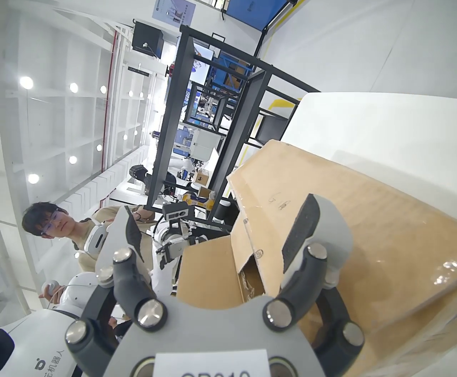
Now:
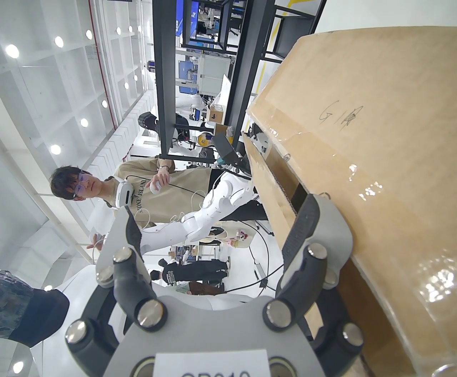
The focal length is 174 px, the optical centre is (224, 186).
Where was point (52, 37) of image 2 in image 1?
[68, 82]
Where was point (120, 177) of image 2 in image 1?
[98, 220]
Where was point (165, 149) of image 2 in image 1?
[151, 201]
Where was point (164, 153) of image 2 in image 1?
[149, 205]
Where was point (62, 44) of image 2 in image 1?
[76, 90]
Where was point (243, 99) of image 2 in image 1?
[227, 170]
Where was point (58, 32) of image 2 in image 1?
[75, 79]
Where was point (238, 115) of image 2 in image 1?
[221, 183]
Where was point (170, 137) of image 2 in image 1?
[158, 191]
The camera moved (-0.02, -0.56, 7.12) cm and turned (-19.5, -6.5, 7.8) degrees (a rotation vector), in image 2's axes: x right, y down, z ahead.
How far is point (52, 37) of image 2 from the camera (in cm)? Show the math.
Same point in image 1: (68, 82)
Lens distortion: too large to triangulate
Depth by eye ≈ 286.2 cm
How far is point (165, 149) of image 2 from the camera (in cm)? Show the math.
Same point in image 1: (151, 201)
Lens distortion: small
Without the rotation = (151, 201) rotated by (19.5, 6.5, -7.8) degrees = (171, 150)
Parallax in x = 171 - 165 = 6 px, too small to triangulate
Depth by eye ≈ 81.3 cm
